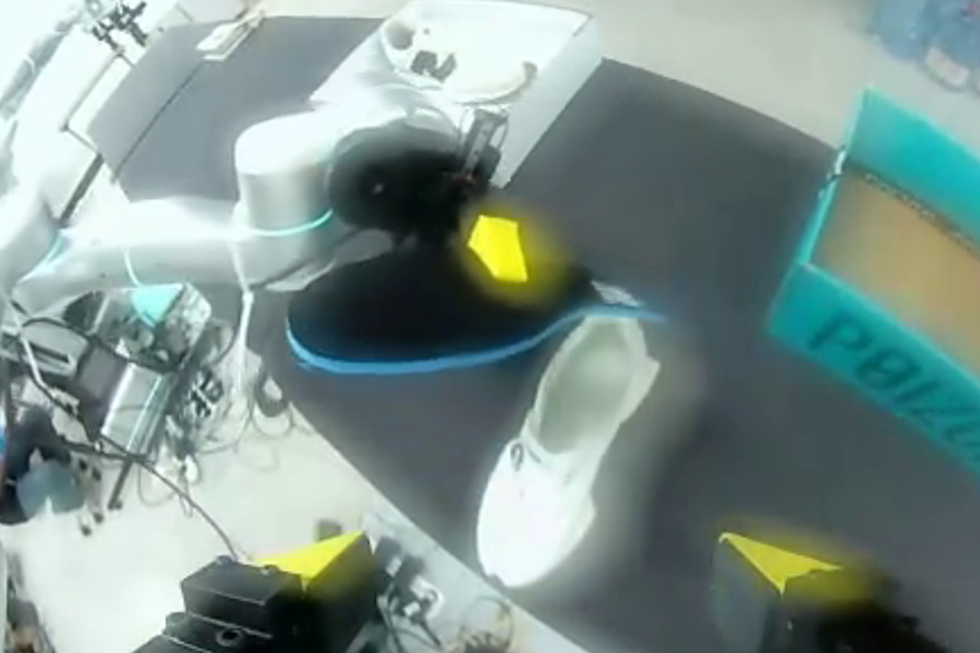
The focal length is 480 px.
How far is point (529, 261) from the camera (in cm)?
26.0
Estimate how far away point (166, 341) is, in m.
1.57
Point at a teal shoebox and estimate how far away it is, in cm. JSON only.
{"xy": [833, 323], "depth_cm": 38.7}
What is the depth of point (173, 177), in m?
0.84
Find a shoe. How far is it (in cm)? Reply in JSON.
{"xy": [561, 499], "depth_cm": 41.6}
